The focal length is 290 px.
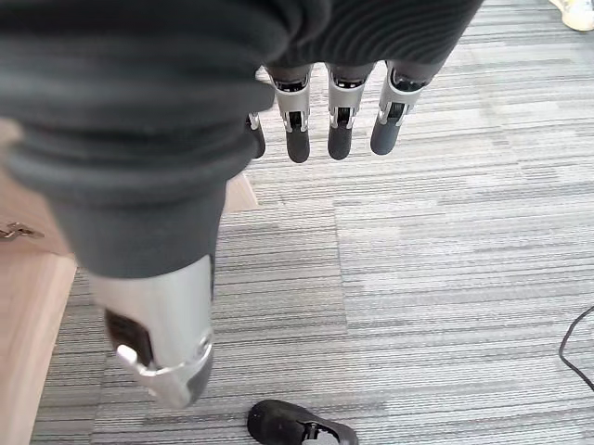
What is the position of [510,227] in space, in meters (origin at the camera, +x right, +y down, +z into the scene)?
(0.462, -0.018, 0.598)

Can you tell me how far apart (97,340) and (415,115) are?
2.811ft

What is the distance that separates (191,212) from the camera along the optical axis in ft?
0.194

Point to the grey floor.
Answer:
(445, 278)

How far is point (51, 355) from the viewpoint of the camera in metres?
0.550

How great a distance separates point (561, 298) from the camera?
538 millimetres

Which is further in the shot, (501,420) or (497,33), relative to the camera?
(497,33)

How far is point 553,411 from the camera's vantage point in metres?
0.473

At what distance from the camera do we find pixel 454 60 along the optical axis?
2.590 ft

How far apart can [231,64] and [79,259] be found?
0.050 metres

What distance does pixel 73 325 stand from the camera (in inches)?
22.43

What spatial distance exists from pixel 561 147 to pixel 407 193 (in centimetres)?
37.7

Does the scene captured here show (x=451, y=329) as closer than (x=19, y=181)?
No

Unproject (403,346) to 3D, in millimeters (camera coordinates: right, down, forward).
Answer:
(215, 196, 526)

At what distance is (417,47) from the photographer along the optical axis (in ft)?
0.276

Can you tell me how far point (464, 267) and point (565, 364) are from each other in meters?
0.221

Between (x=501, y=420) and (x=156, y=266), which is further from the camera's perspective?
(x=501, y=420)

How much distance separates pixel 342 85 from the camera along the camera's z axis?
0.140m
